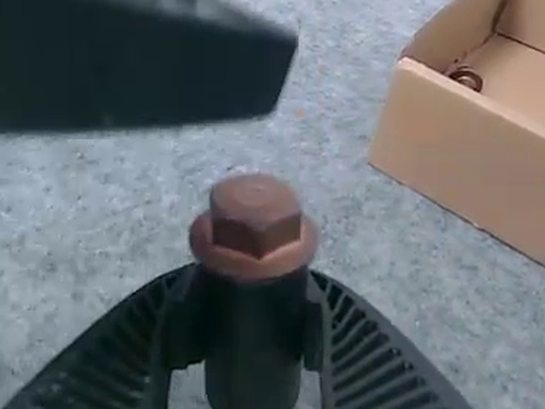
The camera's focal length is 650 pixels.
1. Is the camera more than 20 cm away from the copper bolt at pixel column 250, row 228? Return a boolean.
false
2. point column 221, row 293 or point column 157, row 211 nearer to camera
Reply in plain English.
Measured from the camera, the closer of point column 221, row 293 and point column 157, row 211 is point column 221, row 293.
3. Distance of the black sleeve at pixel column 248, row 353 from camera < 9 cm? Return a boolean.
false
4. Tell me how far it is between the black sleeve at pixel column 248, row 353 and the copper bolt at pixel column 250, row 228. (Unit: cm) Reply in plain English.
The actual distance between the black sleeve at pixel column 248, row 353 and the copper bolt at pixel column 250, row 228 is close to 2.7 cm.
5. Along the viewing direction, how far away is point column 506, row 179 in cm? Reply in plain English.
The scene depth at point column 506, row 179 is 30.3 cm.
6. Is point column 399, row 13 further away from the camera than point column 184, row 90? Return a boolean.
true
